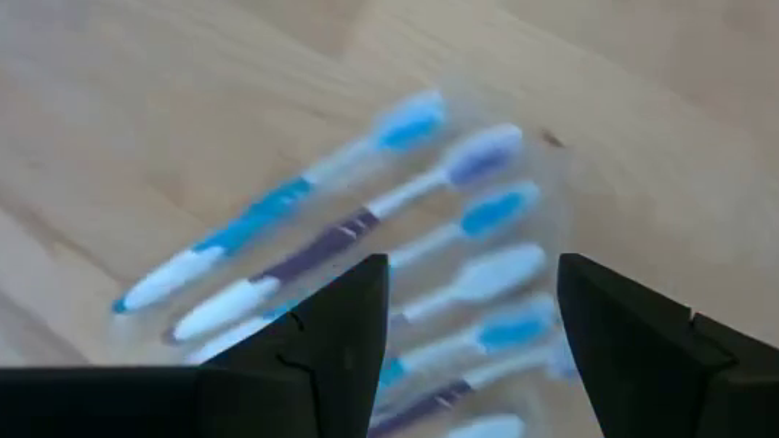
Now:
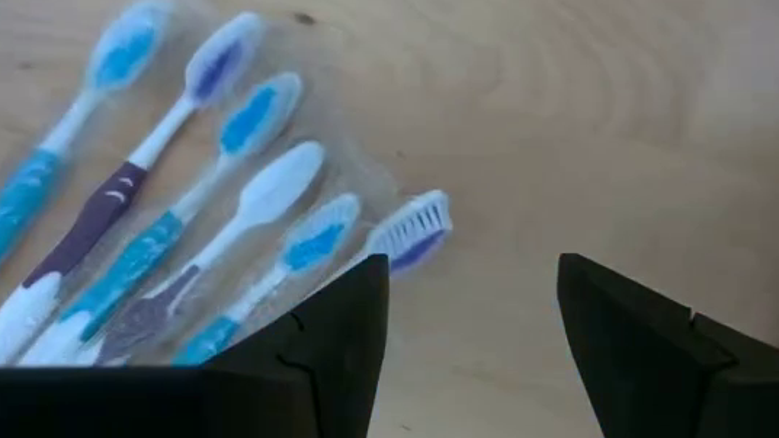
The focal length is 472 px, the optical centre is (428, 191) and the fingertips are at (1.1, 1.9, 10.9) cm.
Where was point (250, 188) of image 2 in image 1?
[469, 266]
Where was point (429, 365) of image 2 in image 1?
out of view
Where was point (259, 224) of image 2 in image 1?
[466, 299]
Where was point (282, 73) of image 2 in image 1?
[527, 181]
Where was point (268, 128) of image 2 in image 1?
[501, 222]
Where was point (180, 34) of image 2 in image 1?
[456, 127]
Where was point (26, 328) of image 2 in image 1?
[230, 316]
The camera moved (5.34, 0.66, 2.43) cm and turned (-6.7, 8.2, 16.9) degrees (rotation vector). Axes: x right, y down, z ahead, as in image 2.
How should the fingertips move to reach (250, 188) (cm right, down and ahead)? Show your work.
In image 1: (469, 266)
Lens distortion: small
Without the rotation = (469, 266) rotated by (6.7, -8.2, -16.9) degrees = (414, 206)
Disparity in x = 414 - 250 = 164 px
Pixels from centre = 414 - 428 = -14 px
Depth = (focal length · move right - pixels from centre · move ahead) / disparity = (472 · 5.34 - (-14) · 2.43) / 164 = (2520.48 - (-34.02)) / 164 = 2554.5 / 164 = 15.6 cm
Right of the camera = (x - centre x) · depth / focal length = (250 - 428) · 15.6 / 472 = -5.9 cm
Down from the camera = (y - centre y) · depth / focal length = (188 - 191) · 15.6 / 472 = -0.1 cm
From the fingertips = (right, down, depth) - fingertips = (-5.9, -0.1, 15.6) - (1.1, 1.9, 10.9) = (-7.0, -2.0, 4.7) cm
Between the fingers? no
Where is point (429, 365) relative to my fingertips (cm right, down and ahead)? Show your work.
In image 1: out of view, so can't triangulate
Depth ≈ 17.5 cm
Right of the camera = (x - centre x) · depth / focal length = (429 - 428) · 17.5 / 472 = 0.0 cm
Down from the camera = (y - centre y) · depth / focal length = (365 - 191) · 17.5 / 472 = 6.5 cm
From the fingertips = (right, down, depth) - fingertips = (0.0, 6.5, 17.5) - (1.1, 1.9, 10.9) = (-1.1, 4.6, 6.6) cm
Between the fingers? no
